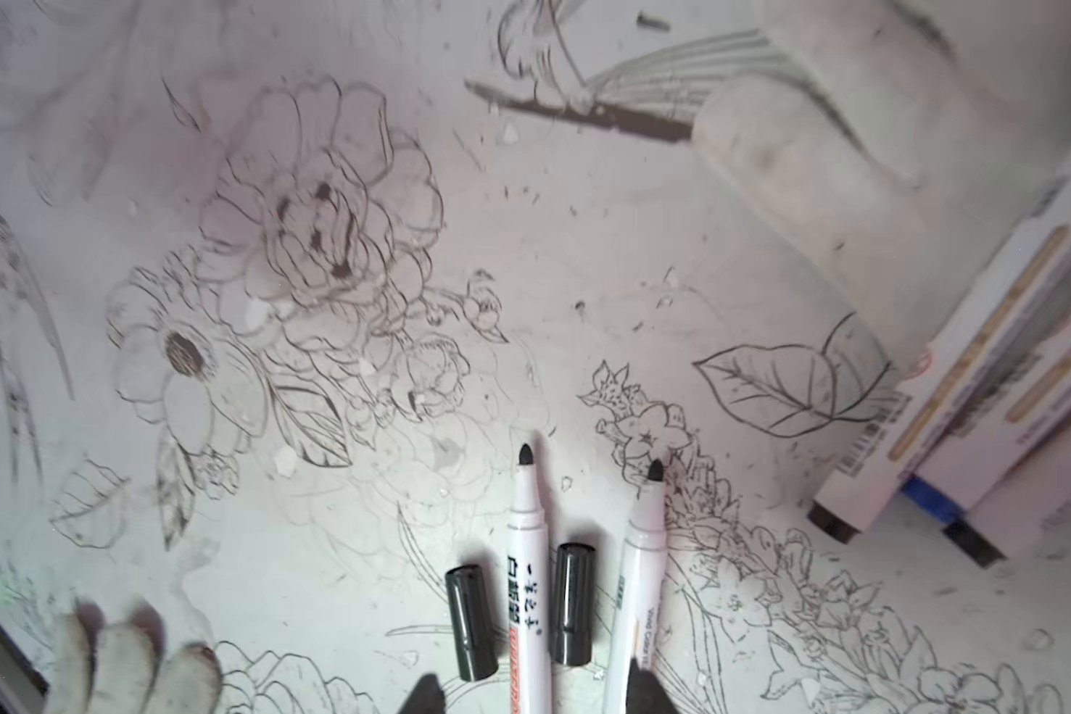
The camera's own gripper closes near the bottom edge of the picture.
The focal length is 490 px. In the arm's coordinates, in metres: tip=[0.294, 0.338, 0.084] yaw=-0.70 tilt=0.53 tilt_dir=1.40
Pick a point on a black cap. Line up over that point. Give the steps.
Black cap: pixel (465, 587)
Spot straight below the gripper: (591, 595)
Offset right in the image ≈ -0.042 m
Offset up in the image ≈ -0.001 m
Image right, in the arm's axes = (cos(yaw), sin(yaw)) = (cos(-0.70), sin(-0.70)) = (0.765, -0.644)
Image up, in the arm's axes = (-sin(yaw), cos(yaw)) = (0.644, 0.765)
Move = offset right * image right + offset up * image up = -0.042 * (0.765, -0.644) + (-0.001) * (0.644, 0.765) = (-0.033, 0.026) m
Target = tip + move = (0.294, 0.338) + (-0.033, 0.026) = (0.261, 0.364) m
Length of the move = sqrt((-0.033)^2 + 0.026^2) = 0.042 m
Lined up to begin with (within 0.02 m)? 0.042 >= 0.02, so no
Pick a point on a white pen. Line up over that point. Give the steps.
White pen: pixel (644, 541)
Spot straight below the gripper: (591, 595)
Offset right in the image ≈ 0.016 m
Offset up in the image ≈ 0.018 m
Image right, in the arm's axes = (cos(yaw), sin(yaw)) = (cos(-0.70), sin(-0.70)) = (0.765, -0.644)
Image up, in the arm's axes = (-sin(yaw), cos(yaw)) = (0.644, 0.765)
Move = offset right * image right + offset up * image up = 0.016 * (0.765, -0.644) + 0.018 * (0.644, 0.765) = (0.024, 0.003) m
Target = tip + move = (0.294, 0.338) + (0.024, 0.003) = (0.318, 0.341) m
Length of the move = sqrt(0.024^2 + 0.003^2) = 0.024 m
Lined up to begin with (within 0.02 m)? 0.024 >= 0.02, so no
